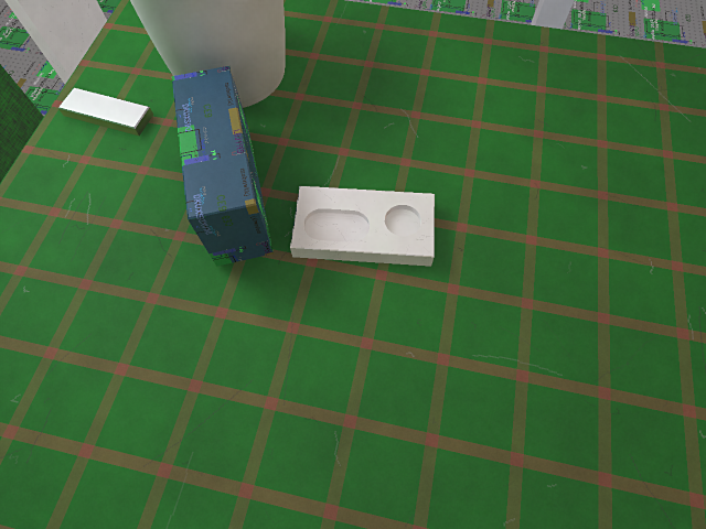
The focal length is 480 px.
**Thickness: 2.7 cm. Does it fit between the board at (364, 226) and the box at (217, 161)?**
No.

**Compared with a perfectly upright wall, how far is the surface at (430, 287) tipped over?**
90 degrees.

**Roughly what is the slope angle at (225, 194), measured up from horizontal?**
0 degrees.

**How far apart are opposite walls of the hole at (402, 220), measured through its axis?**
2.3 cm.

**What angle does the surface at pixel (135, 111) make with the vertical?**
90 degrees.

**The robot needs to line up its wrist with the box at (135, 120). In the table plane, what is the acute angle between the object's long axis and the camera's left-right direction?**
18 degrees.

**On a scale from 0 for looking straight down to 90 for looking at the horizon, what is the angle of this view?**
26 degrees.

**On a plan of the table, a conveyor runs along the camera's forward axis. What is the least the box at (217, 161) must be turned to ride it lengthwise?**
12 degrees.

